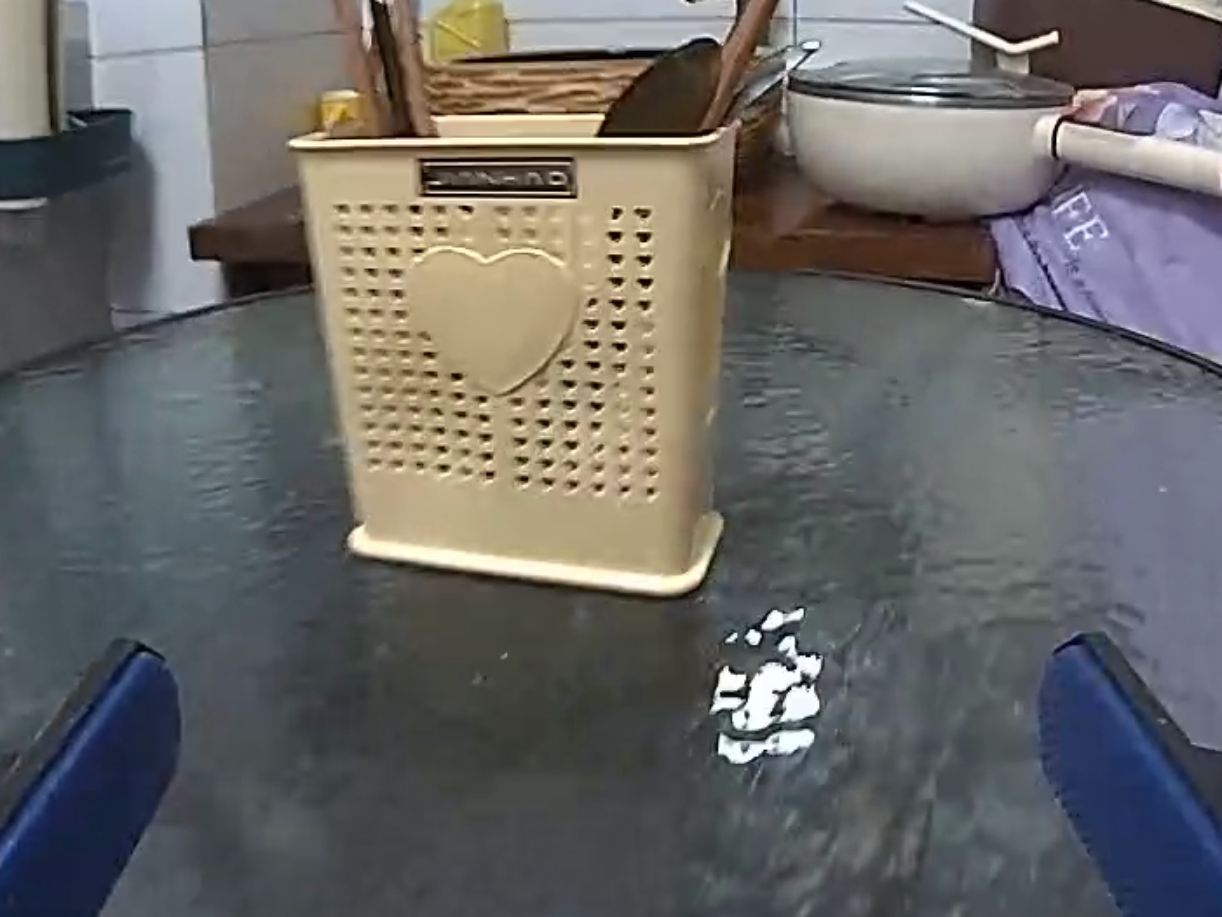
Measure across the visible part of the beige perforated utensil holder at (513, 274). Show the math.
Actual size: about 13.6 cm
Edge pixels: (326, 346), (719, 358)
Size in the image = sqrt((719 - 326)^2 + (358 - 346)^2) = 393 px
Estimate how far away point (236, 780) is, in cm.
26.8
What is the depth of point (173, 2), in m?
1.056
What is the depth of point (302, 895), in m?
0.229
